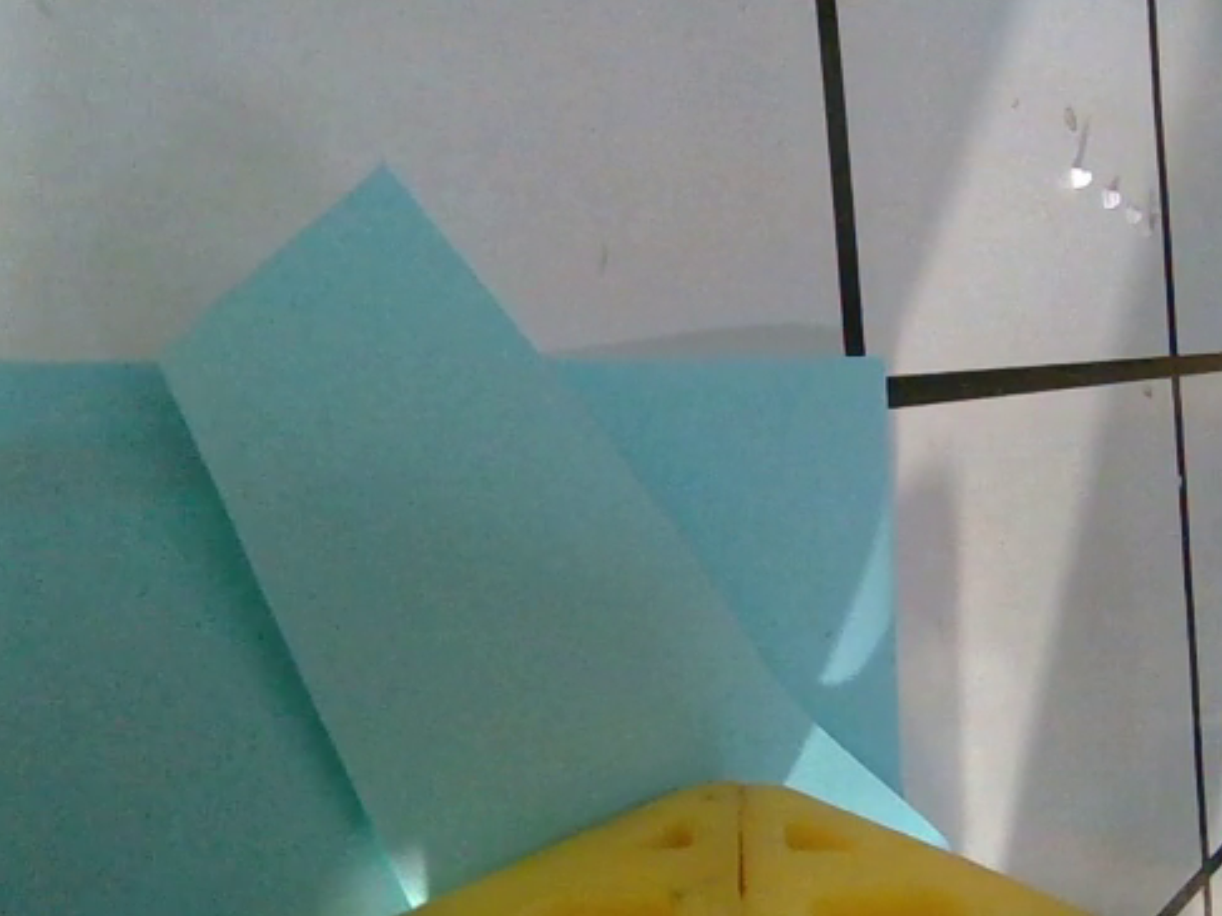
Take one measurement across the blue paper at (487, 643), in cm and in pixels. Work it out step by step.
Physical size ~ 3.4 cm
Edge pixels: (345, 761), (656, 506)
Size in the image = sqrt((656 - 345)**2 + (761 - 506)**2) = 402 px
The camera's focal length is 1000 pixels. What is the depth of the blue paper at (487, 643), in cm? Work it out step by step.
Distance = focal length * physical size / size in the image = 1000 * 3.4 / 402 = 8.5 cm
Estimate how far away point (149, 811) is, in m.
0.07
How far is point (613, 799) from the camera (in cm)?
8.7
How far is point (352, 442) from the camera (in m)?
0.07
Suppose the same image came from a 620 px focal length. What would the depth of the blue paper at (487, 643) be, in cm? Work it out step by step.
Distance = focal length * physical size / size in the image = 620 * 3.4 / 402 = 5.2 cm
